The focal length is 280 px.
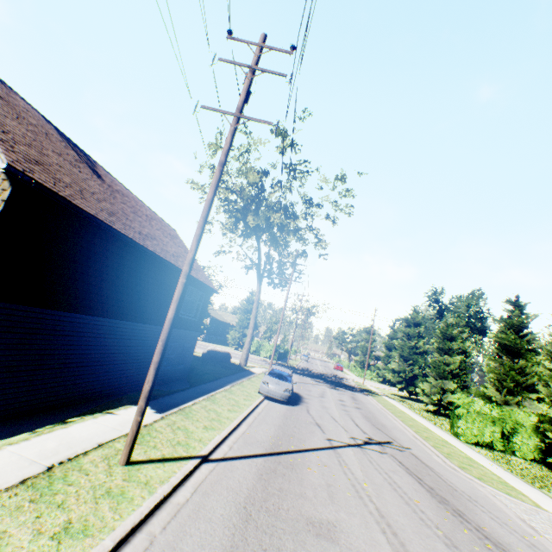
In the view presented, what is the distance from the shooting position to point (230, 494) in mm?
5887

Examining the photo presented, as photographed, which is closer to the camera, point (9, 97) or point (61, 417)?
point (61, 417)

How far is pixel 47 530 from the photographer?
380 centimetres

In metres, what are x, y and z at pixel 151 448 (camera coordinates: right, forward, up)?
(-3.06, 6.77, -4.22)

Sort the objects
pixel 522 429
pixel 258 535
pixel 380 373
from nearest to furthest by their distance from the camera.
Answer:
pixel 258 535 → pixel 522 429 → pixel 380 373

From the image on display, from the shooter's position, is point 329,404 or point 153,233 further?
point 329,404

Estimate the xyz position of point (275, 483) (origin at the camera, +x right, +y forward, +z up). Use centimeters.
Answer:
(-1, 680, -511)

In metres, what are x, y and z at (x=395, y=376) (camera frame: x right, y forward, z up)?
(15.87, 36.66, -13.35)

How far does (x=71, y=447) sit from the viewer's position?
5.96 meters

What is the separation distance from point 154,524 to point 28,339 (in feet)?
24.2

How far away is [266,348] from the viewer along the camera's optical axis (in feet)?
150

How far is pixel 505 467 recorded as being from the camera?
45.7ft

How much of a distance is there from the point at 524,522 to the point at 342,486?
5691 millimetres

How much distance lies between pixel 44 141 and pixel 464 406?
25890mm

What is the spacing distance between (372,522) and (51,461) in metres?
6.80

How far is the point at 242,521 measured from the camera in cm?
515

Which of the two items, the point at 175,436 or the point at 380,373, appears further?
the point at 380,373

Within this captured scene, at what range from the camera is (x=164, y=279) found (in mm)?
15172

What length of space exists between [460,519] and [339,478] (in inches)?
124

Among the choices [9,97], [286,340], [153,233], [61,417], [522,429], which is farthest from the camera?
[286,340]

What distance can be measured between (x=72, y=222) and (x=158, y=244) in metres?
5.94

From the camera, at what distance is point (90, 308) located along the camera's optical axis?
10.8 meters

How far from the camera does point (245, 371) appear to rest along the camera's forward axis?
955 inches
